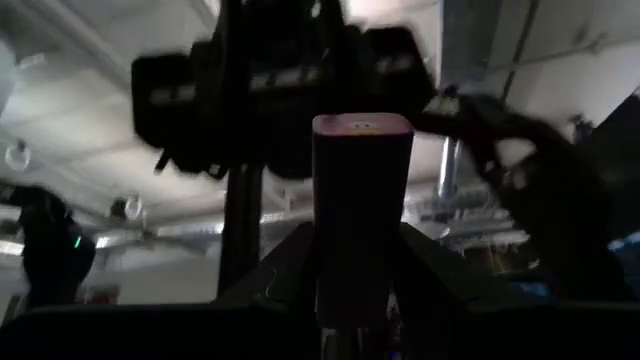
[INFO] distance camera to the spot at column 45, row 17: 1939 millimetres
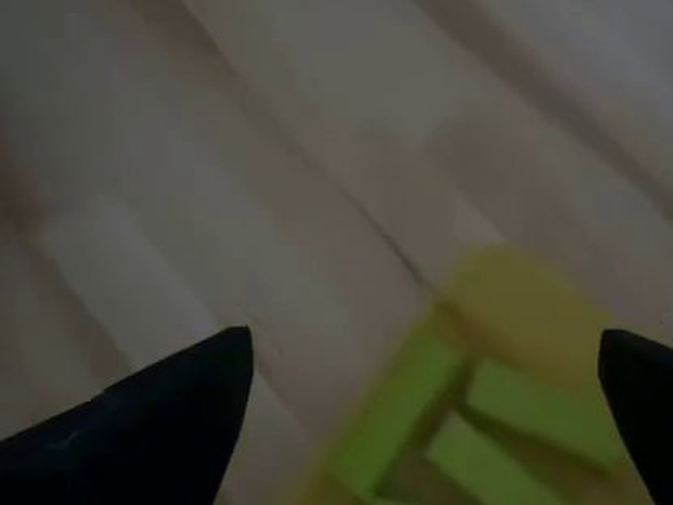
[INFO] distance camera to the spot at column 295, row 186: 279 millimetres
